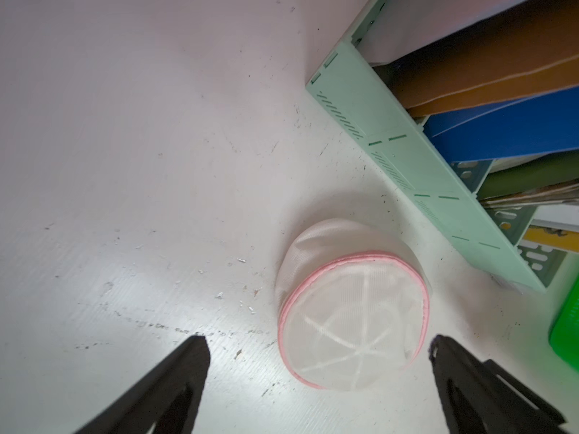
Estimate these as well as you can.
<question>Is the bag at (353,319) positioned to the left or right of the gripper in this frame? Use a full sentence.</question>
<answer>To line up with the bag at (353,319), the gripper must shift right.</answer>
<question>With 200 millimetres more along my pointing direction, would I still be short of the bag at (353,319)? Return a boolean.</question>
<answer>False</answer>
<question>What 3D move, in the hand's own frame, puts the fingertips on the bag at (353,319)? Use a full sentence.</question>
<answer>The hand-frame displacement from the fingertips to the bag at (353,319) is 32 millimetres right, 93 millimetres down and 94 millimetres forward.</answer>
